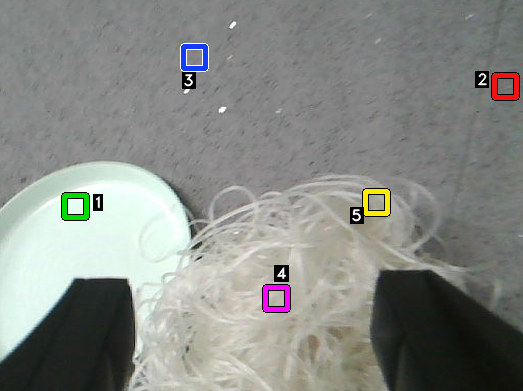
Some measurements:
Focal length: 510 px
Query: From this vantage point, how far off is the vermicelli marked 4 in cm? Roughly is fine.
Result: Approx. 26 centimetres
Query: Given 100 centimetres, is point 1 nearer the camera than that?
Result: Yes
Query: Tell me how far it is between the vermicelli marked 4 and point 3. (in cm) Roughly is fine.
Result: Approx. 32 centimetres
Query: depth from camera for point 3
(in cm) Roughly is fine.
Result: Approx. 50 centimetres
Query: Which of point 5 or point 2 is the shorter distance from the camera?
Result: Point 5
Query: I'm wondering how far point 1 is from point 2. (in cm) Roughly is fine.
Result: Approx. 37 centimetres
